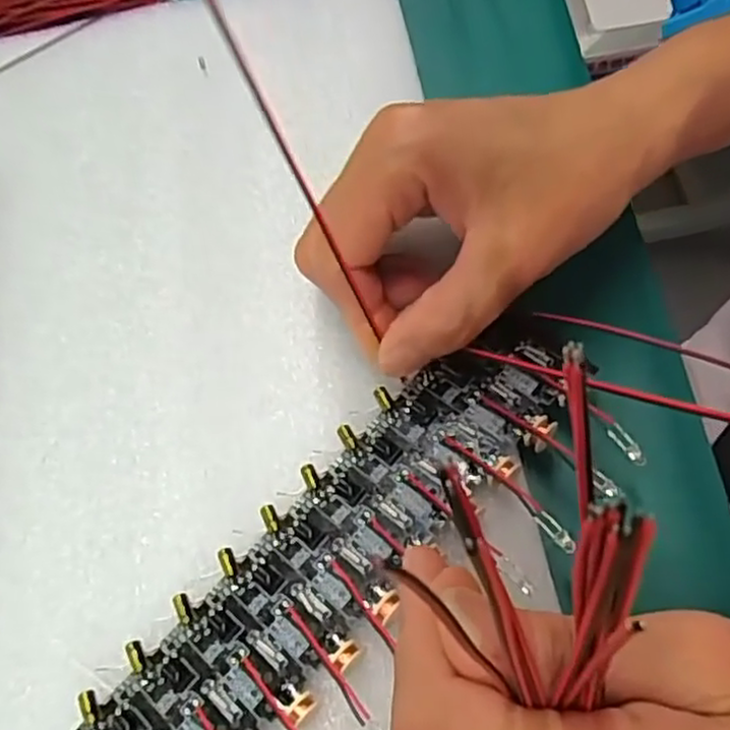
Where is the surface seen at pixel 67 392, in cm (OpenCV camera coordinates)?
(-9.5, 0.9, 23.3)

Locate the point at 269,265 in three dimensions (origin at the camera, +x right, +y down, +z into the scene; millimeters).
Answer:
(-32, -33, 247)

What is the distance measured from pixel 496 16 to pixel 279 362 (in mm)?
190

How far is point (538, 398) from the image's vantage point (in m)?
0.204

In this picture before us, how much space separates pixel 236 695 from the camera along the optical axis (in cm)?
17.5

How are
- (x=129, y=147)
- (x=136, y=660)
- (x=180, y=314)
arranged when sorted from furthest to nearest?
(x=129, y=147) → (x=180, y=314) → (x=136, y=660)

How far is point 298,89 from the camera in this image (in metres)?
0.289

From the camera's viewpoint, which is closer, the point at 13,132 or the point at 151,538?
the point at 151,538

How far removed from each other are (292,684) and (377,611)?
0.089 feet

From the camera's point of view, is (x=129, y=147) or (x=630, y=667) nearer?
(x=630, y=667)

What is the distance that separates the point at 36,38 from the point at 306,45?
12.5 cm

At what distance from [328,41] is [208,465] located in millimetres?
186

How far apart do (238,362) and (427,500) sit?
0.256ft

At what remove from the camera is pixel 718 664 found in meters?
0.117

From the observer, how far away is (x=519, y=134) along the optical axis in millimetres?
182

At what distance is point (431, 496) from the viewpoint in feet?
0.631

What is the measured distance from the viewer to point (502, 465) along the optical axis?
19.1cm

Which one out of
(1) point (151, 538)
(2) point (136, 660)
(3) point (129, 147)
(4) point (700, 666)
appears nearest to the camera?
(4) point (700, 666)

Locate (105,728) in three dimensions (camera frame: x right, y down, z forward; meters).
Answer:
(-0.064, 0.090, 0.176)

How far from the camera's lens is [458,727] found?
0.109m

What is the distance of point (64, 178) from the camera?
28.1 cm

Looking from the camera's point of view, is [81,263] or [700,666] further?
[81,263]

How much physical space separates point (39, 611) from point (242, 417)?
0.077 meters
